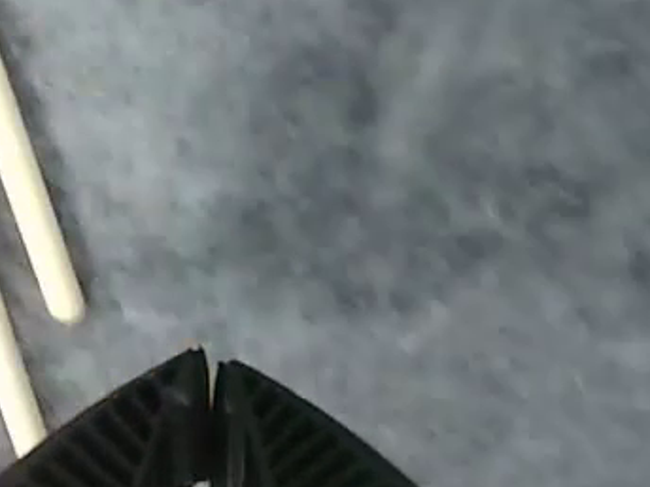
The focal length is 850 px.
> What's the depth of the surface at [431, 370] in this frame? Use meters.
0.143 m.
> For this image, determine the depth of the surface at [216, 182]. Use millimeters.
132 mm.
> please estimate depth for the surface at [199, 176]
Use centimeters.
13.2 cm.
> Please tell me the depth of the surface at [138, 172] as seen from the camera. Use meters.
0.132 m.
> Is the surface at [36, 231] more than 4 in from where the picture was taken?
Yes.
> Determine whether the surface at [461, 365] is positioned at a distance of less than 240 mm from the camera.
Yes.
